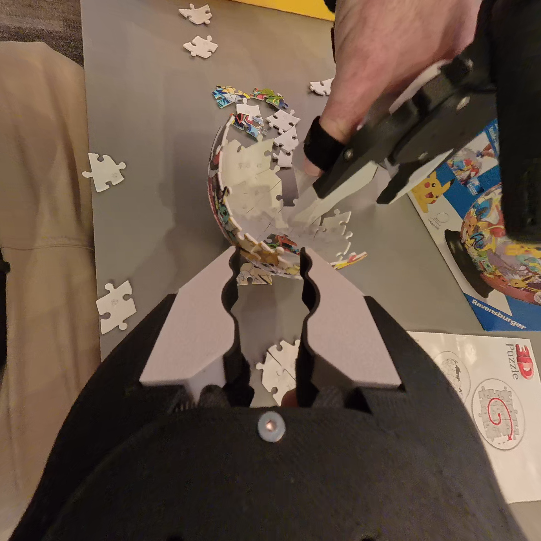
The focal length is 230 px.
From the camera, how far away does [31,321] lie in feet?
0.57

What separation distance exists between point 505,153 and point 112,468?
0.18 m

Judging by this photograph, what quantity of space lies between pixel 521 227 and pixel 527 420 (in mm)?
265

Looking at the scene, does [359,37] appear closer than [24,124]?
Yes

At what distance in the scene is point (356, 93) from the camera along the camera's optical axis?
0.13 metres

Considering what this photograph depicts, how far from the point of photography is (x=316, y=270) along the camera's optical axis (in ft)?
0.35

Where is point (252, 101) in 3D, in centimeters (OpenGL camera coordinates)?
(-2.1, 20.3, -27.2)

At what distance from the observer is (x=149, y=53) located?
256 millimetres

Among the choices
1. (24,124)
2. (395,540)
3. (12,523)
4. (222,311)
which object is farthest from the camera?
(24,124)

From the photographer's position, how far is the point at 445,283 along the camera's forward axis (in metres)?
0.26

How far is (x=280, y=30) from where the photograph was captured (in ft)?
1.03

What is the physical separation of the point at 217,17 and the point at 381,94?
0.30m

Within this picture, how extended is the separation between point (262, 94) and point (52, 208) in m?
0.25

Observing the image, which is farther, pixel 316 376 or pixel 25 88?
pixel 25 88

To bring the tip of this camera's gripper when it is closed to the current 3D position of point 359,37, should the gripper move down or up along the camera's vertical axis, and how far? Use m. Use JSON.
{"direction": "up", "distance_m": 0.111}

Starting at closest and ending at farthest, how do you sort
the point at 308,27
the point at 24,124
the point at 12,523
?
the point at 12,523, the point at 24,124, the point at 308,27

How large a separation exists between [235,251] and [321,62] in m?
0.35

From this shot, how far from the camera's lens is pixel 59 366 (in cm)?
17.0

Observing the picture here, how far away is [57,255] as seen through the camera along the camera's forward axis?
192mm

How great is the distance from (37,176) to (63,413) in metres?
0.20

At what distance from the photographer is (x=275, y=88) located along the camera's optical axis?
28.5 cm

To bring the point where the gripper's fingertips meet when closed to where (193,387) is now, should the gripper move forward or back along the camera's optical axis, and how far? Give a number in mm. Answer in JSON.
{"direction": "back", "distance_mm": 90}

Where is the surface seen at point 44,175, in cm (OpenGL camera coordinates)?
(-20.3, 8.6, -20.4)

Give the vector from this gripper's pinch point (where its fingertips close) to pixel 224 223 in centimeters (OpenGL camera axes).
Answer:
(-3.1, 1.6, 0.3)

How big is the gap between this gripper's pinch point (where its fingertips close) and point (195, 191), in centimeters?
12.2

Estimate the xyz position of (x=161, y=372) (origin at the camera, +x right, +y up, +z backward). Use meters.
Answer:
(-0.031, -0.029, -0.064)

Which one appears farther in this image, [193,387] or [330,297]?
[330,297]
